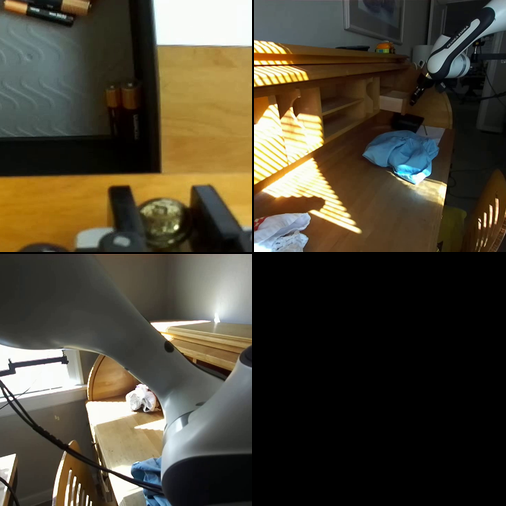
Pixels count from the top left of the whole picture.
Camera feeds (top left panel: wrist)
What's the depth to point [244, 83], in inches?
13.8 inches
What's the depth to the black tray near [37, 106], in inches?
14.1 inches
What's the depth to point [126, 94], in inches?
13.1 inches
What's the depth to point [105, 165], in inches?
14.0 inches
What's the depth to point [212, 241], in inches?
5.7 inches
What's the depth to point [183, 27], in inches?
12.8 inches
